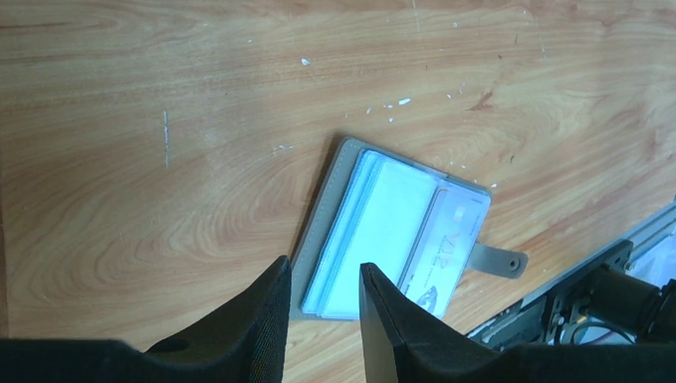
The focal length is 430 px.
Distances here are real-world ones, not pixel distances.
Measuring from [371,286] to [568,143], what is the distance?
13.40 inches

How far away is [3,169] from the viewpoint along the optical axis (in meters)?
0.139

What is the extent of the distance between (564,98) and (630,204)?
0.268m

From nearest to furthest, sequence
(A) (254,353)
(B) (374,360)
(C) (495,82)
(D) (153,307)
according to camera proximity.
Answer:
(A) (254,353)
(B) (374,360)
(D) (153,307)
(C) (495,82)

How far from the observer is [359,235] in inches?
9.27

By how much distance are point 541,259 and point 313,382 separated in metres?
0.270

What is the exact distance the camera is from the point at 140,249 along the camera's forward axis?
0.175m

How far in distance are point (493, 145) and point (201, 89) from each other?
217 mm

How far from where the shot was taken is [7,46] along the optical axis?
131 millimetres

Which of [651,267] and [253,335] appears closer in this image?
[253,335]

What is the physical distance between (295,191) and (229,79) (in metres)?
0.064

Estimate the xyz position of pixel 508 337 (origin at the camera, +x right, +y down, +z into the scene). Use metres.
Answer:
(0.174, 0.150, 0.437)

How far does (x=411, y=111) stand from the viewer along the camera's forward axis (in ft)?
0.822

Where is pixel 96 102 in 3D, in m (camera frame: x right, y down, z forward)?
(-0.086, -0.031, 0.150)

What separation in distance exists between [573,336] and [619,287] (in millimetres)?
78

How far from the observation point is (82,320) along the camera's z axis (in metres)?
0.168

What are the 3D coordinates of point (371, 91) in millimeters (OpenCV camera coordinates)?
(17, -52, 227)

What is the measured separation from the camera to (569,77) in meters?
0.349

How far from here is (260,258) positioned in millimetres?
214

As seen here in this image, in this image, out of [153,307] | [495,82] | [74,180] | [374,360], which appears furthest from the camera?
[495,82]

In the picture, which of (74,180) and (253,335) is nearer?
(253,335)

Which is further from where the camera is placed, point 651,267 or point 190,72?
point 651,267

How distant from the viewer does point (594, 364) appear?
3.2 centimetres
